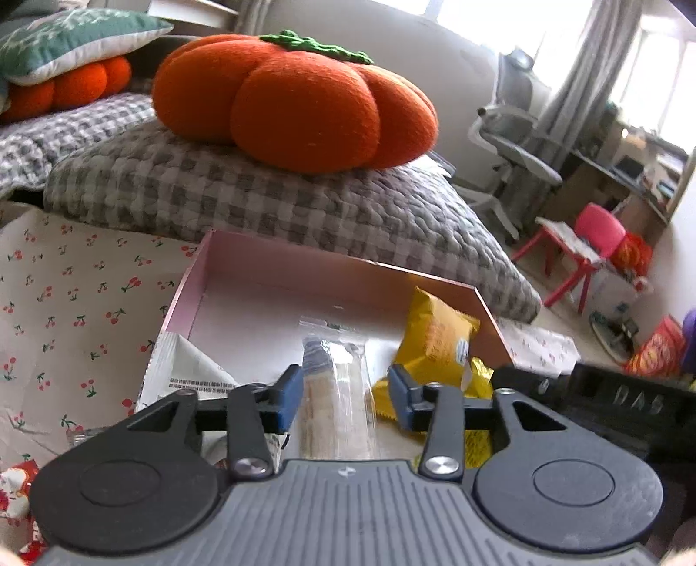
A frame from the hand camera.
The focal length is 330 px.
For the log: distance between the orange pumpkin pillow at column 296, row 100 and the spot at pixel column 177, row 326 (centimeters)?
Answer: 20.1
Locate a white wrapper with one point.
Answer: column 183, row 375
Estimate the true distance between the pink box at column 331, row 270 and the spot at pixel column 460, row 308. I need it in centimeters.
Answer: 13.1
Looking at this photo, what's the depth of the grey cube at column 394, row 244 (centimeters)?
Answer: not in this picture
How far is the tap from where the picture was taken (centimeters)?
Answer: can't see any tap
Order the office chair and the spot at pixel column 191, row 274 by distance to the camera: which is closest?
Answer: spot at pixel column 191, row 274
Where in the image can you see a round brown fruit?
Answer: no round brown fruit visible
